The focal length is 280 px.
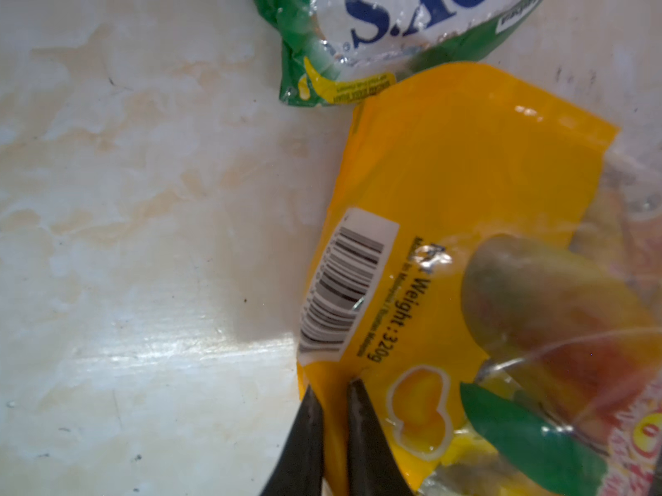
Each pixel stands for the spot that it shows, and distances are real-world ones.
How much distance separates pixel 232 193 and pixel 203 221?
17 millimetres

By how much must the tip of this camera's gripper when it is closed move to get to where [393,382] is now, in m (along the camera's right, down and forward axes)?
(0.020, -0.004, 0.001)

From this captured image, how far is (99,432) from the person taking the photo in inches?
5.08

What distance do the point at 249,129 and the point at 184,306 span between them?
7.8cm

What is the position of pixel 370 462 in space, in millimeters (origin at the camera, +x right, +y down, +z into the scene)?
(9, 44, 63)

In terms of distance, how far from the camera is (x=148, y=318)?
4.89 inches

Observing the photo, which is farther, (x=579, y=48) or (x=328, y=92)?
(x=579, y=48)

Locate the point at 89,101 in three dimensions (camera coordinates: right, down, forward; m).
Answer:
(-0.092, -0.053, 0.106)

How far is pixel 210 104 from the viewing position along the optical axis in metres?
0.114

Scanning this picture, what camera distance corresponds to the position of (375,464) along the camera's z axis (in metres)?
0.062

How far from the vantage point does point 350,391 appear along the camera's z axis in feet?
0.290

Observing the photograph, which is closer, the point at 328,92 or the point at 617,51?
the point at 328,92

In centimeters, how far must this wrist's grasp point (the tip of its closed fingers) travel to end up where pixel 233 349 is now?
6.1

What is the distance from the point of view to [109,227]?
11.5 cm

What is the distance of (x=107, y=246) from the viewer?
11.6 centimetres

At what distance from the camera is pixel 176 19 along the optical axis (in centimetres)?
10.7

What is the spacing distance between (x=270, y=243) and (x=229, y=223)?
20 millimetres

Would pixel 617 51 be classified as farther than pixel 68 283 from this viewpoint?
Yes

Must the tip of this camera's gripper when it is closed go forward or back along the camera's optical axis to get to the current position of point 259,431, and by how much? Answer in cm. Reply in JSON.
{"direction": "forward", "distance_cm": 4.7}

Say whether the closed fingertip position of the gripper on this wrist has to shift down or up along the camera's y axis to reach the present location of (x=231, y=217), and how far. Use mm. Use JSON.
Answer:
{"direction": "up", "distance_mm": 60}

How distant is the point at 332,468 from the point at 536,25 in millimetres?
198

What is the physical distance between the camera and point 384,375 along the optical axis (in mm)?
97

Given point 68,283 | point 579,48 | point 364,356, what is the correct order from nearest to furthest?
point 364,356 < point 68,283 < point 579,48

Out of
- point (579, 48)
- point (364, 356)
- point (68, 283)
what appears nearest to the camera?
point (364, 356)

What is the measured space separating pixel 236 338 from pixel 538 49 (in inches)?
7.91

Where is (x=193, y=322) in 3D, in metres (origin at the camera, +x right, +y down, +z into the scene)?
(-0.062, 0.031, 0.128)

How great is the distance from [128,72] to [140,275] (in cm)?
7.6
